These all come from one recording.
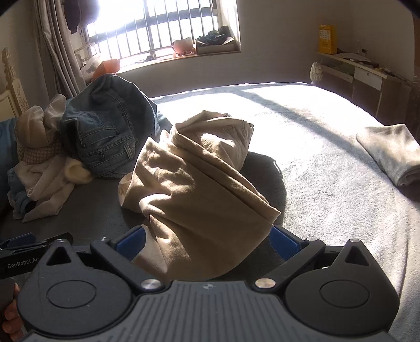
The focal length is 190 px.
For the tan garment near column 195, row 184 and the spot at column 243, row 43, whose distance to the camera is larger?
the spot at column 243, row 43
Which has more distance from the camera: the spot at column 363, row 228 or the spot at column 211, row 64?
the spot at column 211, row 64
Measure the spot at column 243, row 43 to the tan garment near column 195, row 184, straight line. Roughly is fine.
about 156 cm
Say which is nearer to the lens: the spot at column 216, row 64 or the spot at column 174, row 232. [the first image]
the spot at column 174, row 232
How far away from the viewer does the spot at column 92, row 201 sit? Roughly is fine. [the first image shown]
about 39 cm
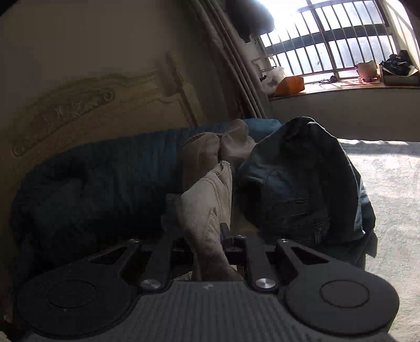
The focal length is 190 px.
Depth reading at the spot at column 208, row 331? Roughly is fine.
about 4 cm
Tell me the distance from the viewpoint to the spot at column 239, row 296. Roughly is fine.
about 5 cm
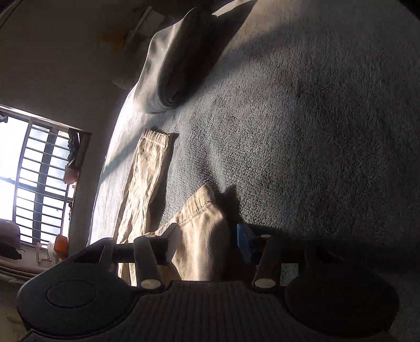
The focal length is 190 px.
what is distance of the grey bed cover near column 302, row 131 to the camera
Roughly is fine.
about 12 cm
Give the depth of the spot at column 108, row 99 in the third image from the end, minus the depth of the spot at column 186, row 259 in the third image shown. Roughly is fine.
33 cm
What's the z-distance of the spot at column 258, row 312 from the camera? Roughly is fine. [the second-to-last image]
about 4 cm
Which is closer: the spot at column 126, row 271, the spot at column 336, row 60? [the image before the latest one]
the spot at column 126, row 271
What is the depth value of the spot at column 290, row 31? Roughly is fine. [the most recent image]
about 14 cm
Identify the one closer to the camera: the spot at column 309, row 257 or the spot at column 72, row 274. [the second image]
the spot at column 72, row 274
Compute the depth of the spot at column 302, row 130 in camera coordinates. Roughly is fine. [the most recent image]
about 12 cm
